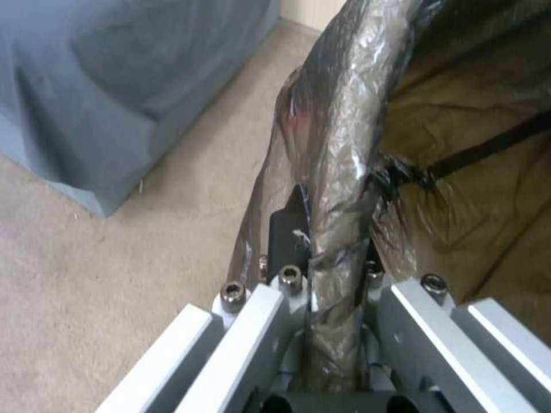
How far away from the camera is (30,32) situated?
1.059 ft

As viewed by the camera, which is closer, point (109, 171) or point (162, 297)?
point (109, 171)

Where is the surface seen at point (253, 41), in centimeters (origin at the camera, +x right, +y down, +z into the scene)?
(-6.0, -35.9, 79.8)

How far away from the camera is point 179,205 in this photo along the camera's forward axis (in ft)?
1.87

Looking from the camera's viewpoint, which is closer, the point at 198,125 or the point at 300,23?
the point at 198,125

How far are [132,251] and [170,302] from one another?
4.37 inches

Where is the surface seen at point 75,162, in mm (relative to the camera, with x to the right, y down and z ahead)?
(-282, -51, 394)

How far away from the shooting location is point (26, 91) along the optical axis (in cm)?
33.2

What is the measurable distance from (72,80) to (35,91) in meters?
0.04

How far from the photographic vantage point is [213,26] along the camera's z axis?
56.0cm

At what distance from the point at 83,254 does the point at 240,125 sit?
0.39m

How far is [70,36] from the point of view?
0.34m

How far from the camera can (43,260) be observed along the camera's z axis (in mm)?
490

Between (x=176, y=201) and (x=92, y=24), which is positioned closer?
(x=92, y=24)

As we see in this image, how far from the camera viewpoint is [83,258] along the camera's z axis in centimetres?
49.9

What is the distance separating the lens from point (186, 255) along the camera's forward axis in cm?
51.8

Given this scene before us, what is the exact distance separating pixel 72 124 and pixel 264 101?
477 millimetres

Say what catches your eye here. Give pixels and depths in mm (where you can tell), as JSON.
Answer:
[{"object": "trash bin", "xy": [345, 126]}, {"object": "bed", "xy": [127, 86], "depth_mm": 412}]
